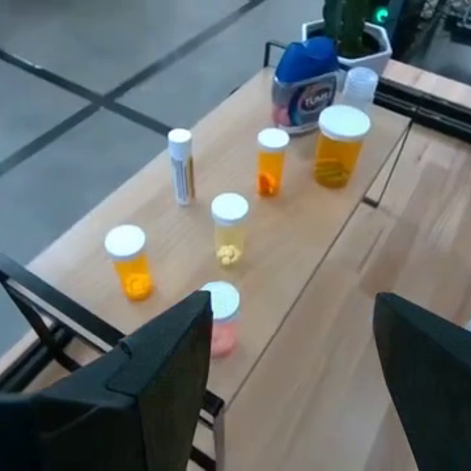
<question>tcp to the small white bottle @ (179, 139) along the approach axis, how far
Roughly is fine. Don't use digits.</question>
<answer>twenty-five centimetres</answer>
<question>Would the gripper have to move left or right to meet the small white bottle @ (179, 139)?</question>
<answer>left</answer>
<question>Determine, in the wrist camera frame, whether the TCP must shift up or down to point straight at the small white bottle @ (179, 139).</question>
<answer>up</answer>
